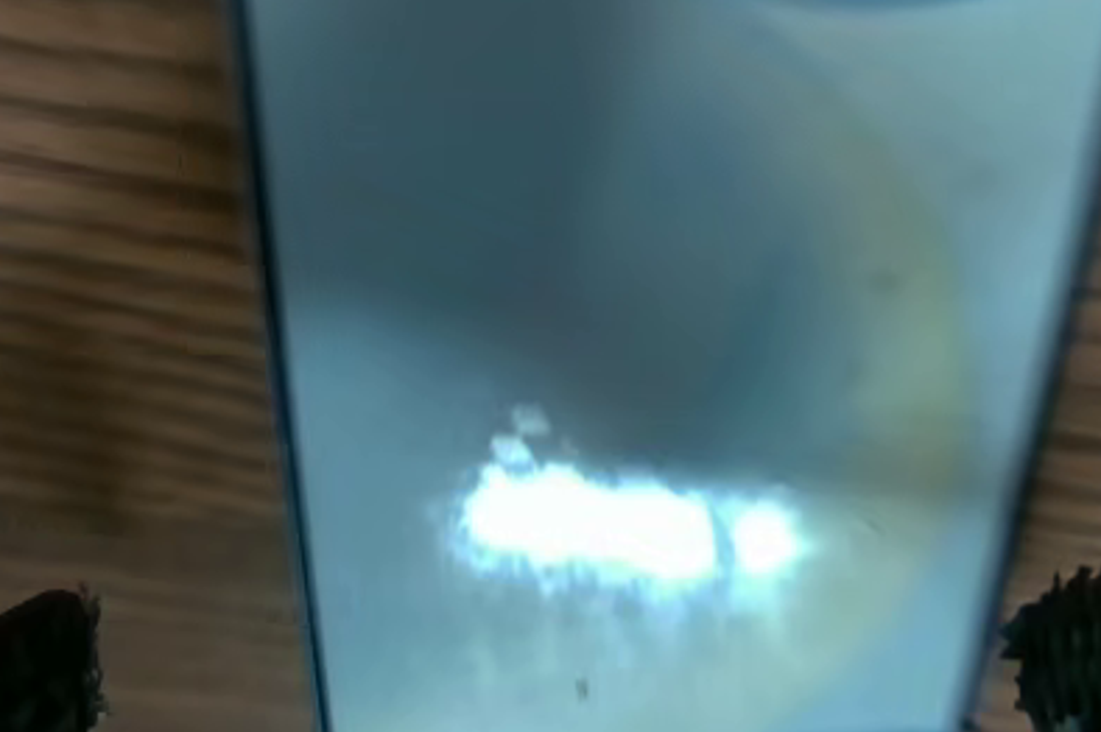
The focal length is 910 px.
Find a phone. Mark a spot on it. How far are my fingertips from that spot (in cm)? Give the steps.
Where the fingertips would meet: at (526, 645), depth ≈ 9.5 cm
Phone: at (691, 68), depth ≈ 8.1 cm
Ahead = object depth - fingertip depth = 8.1 - 9.5 = -1.4 cm
Right of the fingertips ≈ 1.5 cm
Down from the fingertips ≈ -5.6 cm
Distance = sqrt(ahead^2 + right^2 + down^2) = sqrt((-1.4)^2 + 1.5^2 + (-5.6)^2) = 6.0 cm
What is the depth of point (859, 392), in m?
0.092
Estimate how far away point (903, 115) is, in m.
0.081
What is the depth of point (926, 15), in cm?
7.8
